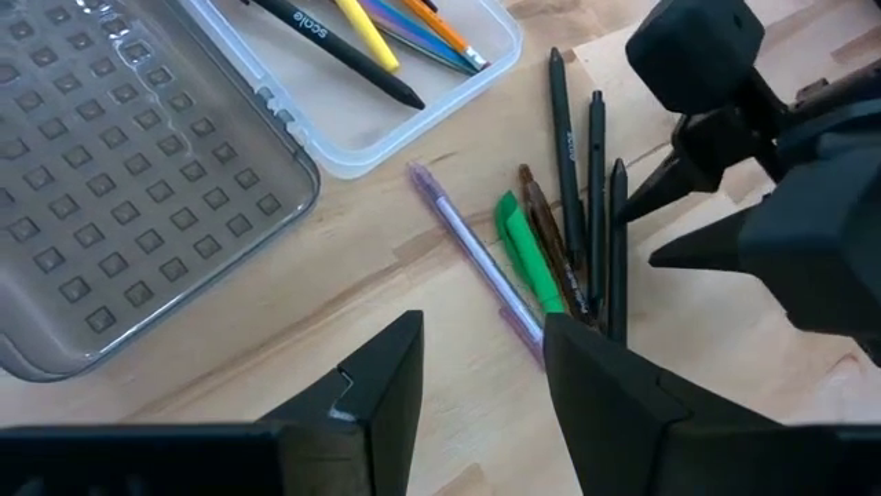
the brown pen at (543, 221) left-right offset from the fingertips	right: 2 inches
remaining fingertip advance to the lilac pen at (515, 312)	5 inches
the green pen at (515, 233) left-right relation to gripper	right
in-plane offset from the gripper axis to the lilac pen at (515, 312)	right: 1 inch, down: 2 inches
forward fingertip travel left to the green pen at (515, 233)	5 inches
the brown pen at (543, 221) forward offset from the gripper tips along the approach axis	6 inches
